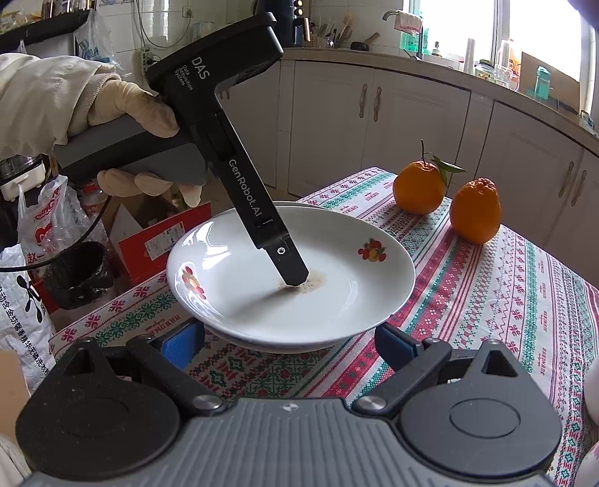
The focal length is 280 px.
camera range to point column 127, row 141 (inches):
6
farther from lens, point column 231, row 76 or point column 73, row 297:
point column 73, row 297
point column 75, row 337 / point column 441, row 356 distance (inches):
11
